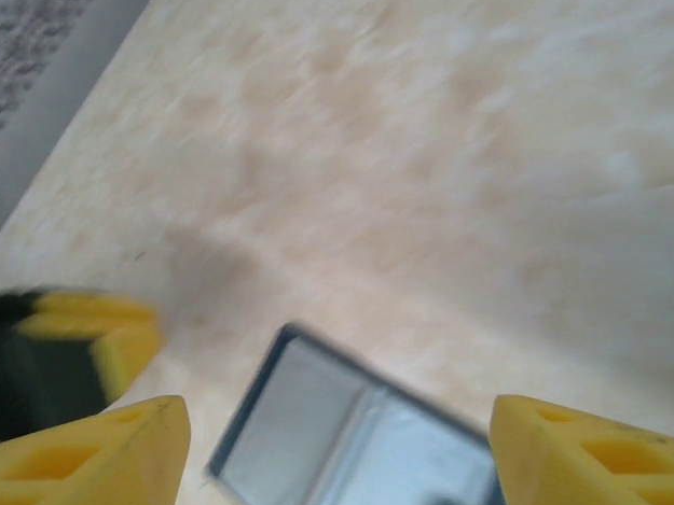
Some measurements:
1. Work out how far the card holder located at x=348, y=447 is from the camera's viewpoint. Tell me briefly.
That's 22.7 cm.
2. Compute the depth of the point at x=298, y=144 in camera coordinates. Tell me briefly.
About 34.2 cm.
3. How distant is the card holder located at x=348, y=447 from the point at x=576, y=400? Tell me briefly.
It comes to 11.6 cm.
4. Who is nearer to the camera, the point at x=630, y=476 or the point at x=576, y=400? Tell me briefly.
It's the point at x=630, y=476.
5. closer one? the point at x=525, y=415 / the point at x=122, y=85
Tell me briefly.
The point at x=525, y=415 sits closer.
6. How much distance separates the camera from the point at x=239, y=160? Tell me briefly.
About 36.5 cm from the camera.
7. Say whether the point at x=193, y=439 is located less than 18 cm from the camera that shot this. Reply YES or NO.
NO.
8. Work out how far the point at x=298, y=144 is from the point at x=122, y=85. Tell me briefly.
Roughly 30.7 cm.
